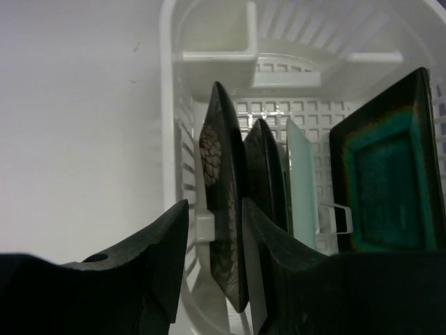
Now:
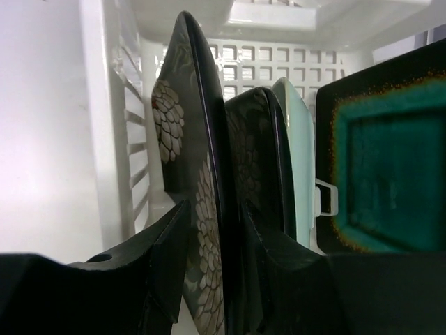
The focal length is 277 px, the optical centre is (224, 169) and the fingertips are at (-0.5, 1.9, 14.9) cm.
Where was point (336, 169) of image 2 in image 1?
[349, 193]
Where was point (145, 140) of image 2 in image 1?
[194, 171]
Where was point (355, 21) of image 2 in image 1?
[350, 78]
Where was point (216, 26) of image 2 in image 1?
[245, 89]
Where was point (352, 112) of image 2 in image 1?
[355, 145]
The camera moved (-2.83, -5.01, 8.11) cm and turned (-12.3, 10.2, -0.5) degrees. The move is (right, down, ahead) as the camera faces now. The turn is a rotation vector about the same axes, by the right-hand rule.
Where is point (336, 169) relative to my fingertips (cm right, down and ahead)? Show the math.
Same point in image 1: (349, 193)
Lens distortion: small
Without the rotation = (349, 193) rotated by (12.3, -10.2, 0.5) degrees = (294, 134)
Parallax in x = 294 - 336 = -42 px
Pixels from centre = 294 - 224 = 70 px
Depth = (focal length * move right - pixels from centre * move ahead) / parallax = (277 * (-2.83) - 70 * 8.11) / (-42) = (-783.91 - 567.7) / (-42) = -1351.61 / (-42) = 32.2 cm
Right of the camera: about 13.2 cm
Down from the camera: about 0.0 cm
Offset = (right, down, depth) - fingertips = (13.2, 0.0, 32.2) - (-0.5, 1.9, 14.9) = (13.7, -1.9, 17.3) cm
Would closing now pinch that exact spot? no
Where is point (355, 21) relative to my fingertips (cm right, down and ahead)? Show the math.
Same point in image 1: (350, 78)
Lens distortion: small
Without the rotation = (350, 78) rotated by (12.3, -10.2, 0.5) degrees = (304, 16)
Parallax in x = 304 - 355 = -51 px
Pixels from centre = 304 - 224 = 80 px
Depth = (focal length * move right - pixels from centre * move ahead) / parallax = (277 * (-2.83) - 80 * 8.11) / (-51) = (-783.91 - 648.8) / (-51) = -1432.71 / (-51) = 28.1 cm
Right of the camera: about 13.5 cm
Down from the camera: about -15.2 cm
Offset = (right, down, depth) - fingertips = (13.5, -15.2, 28.1) - (-0.5, 1.9, 14.9) = (14.0, -17.1, 13.2) cm
Would closing now pinch that exact spot? no
